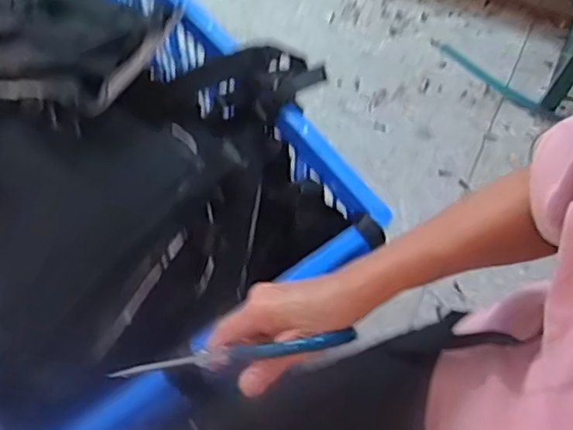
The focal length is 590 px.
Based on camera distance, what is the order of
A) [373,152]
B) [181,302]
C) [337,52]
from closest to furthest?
[181,302], [373,152], [337,52]

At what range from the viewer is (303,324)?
1.440 ft

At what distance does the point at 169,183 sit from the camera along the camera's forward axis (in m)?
0.80

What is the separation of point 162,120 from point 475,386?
576 mm

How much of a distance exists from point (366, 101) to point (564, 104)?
44.1 centimetres

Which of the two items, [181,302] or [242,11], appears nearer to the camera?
[181,302]

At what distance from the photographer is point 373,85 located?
1.43m

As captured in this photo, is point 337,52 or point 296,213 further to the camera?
point 337,52

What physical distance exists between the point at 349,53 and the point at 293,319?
1.14 m

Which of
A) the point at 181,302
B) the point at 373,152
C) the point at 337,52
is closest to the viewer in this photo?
the point at 181,302

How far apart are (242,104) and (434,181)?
572 millimetres

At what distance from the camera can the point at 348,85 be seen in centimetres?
143.0

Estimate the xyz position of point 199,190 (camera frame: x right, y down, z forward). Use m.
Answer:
(-0.118, -0.033, 0.805)

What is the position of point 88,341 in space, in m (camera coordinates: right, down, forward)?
(-0.243, 0.155, 0.727)

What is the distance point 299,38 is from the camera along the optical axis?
151.5 centimetres

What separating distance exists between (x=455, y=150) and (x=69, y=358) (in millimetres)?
935

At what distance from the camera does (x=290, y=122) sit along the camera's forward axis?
826 mm

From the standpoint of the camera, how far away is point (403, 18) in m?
1.50

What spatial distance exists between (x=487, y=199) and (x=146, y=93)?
1.849 feet

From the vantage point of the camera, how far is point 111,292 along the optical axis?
0.75 m

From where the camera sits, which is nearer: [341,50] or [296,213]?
[296,213]

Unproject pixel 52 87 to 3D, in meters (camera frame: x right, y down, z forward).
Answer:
(-0.312, -0.171, 0.790)

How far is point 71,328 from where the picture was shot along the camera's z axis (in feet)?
2.38
